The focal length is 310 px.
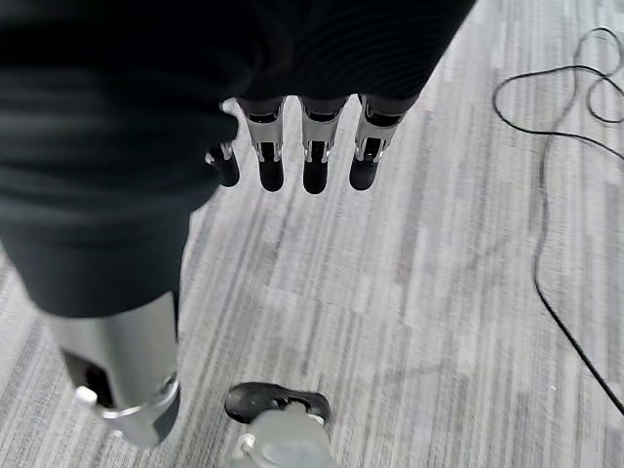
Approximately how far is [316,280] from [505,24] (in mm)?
869

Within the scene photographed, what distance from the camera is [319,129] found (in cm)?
15.4

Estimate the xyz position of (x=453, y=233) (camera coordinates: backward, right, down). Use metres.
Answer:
(-0.666, 0.340, -0.033)

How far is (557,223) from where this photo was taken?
2.196 ft

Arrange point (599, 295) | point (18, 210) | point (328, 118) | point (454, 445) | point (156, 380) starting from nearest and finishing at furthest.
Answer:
1. point (18, 210)
2. point (156, 380)
3. point (328, 118)
4. point (454, 445)
5. point (599, 295)

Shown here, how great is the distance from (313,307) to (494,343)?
362 millimetres

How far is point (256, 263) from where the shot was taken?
2.141 ft

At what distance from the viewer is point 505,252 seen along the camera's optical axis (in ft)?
2.15

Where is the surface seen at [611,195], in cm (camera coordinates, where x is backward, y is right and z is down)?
(-68.5, 71.2, -12.1)

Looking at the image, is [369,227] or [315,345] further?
[369,227]

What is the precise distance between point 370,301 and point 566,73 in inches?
31.25

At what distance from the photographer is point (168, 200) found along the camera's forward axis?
5.4 centimetres

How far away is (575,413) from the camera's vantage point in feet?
1.87

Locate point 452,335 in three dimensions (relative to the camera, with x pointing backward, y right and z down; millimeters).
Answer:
(-611, 310, 173)

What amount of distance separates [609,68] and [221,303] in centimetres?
114.9

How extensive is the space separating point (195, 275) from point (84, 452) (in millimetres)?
394

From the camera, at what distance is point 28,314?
0.66 metres

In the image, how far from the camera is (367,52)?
0.245 ft

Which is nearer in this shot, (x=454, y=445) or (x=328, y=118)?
(x=328, y=118)

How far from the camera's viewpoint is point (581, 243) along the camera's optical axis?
65.7 cm

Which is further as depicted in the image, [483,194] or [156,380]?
[483,194]

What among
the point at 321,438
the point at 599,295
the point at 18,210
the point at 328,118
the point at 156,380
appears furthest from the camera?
the point at 599,295
